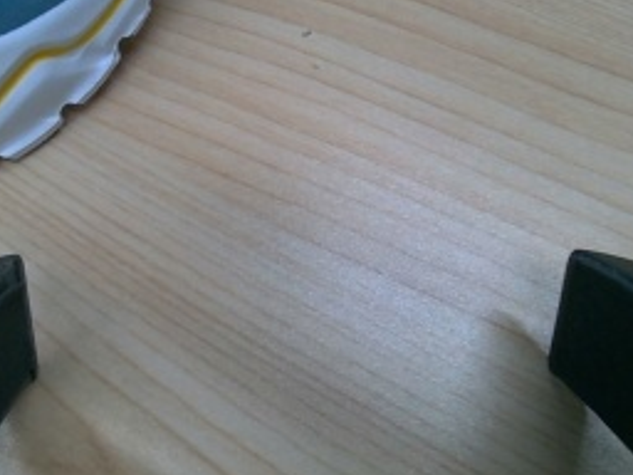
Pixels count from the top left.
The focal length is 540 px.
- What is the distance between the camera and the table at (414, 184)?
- 11.8 centimetres.
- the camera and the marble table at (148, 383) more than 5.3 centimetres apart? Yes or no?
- I don't see the marble table anywhere in the frame.
